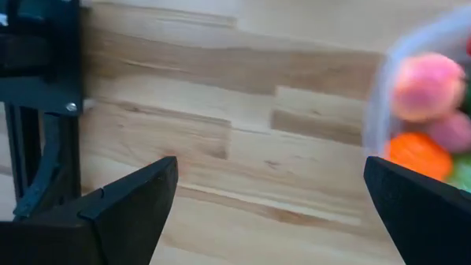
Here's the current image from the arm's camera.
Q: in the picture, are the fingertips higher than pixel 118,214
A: yes
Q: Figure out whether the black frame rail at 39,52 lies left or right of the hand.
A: left
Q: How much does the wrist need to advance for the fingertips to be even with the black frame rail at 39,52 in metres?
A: 0.146 m
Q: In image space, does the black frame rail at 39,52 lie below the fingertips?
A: no
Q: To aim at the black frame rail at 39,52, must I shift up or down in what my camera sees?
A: up
